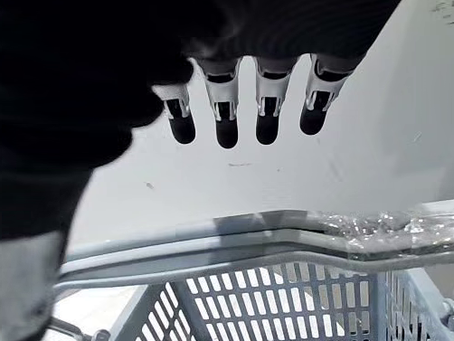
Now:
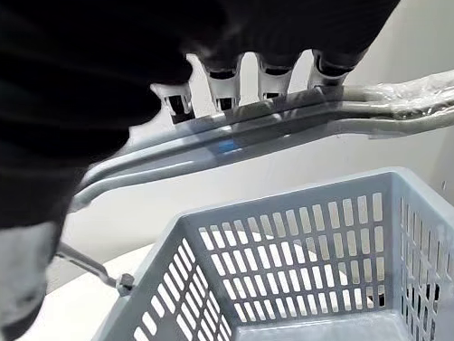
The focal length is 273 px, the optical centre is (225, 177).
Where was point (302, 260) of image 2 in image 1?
[287, 310]
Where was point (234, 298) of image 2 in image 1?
out of view
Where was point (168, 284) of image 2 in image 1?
[146, 336]
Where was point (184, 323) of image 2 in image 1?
out of view
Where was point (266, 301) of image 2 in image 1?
out of view
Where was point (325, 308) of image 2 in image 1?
out of view
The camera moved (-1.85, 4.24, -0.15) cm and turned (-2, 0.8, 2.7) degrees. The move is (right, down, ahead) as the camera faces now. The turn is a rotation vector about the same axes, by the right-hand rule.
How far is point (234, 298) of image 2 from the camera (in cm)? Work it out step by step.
Same point in image 1: out of view, so can't triangulate
Depth by eye ≈ 35.7 cm
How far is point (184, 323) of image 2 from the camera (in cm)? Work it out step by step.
Same point in image 1: out of view, so can't triangulate
Depth by eye ≈ 27.4 cm
